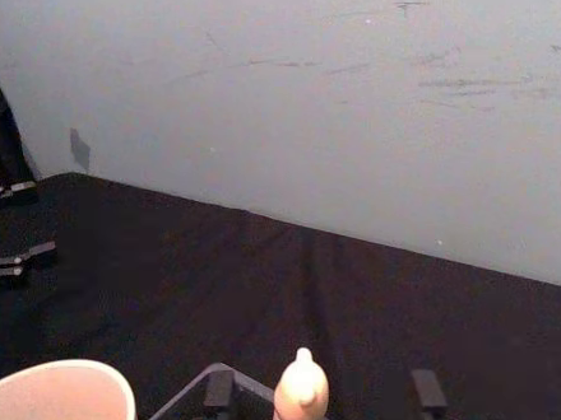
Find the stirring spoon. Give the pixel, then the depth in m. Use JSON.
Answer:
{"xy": [298, 406], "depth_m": 0.150}

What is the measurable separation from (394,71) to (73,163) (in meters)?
0.646

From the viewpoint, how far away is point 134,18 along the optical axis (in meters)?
0.581

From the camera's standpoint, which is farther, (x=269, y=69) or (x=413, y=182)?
(x=269, y=69)

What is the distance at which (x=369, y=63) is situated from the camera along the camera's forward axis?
412 mm

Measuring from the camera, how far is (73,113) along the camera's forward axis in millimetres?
787

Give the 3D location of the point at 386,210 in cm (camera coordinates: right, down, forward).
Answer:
(10.1, 0.1, 47.3)

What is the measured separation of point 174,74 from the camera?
0.584 meters

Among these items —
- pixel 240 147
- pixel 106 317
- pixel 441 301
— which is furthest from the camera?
pixel 240 147

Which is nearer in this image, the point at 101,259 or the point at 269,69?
the point at 269,69

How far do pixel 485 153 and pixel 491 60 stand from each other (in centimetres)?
7.1

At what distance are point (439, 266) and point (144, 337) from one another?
263mm

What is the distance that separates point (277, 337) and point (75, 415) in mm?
153

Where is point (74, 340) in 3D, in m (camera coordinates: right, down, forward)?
(-0.183, 0.117, 0.449)

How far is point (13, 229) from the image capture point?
0.710 metres

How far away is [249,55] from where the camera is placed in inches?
19.49

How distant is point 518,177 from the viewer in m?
0.374

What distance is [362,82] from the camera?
0.425 meters
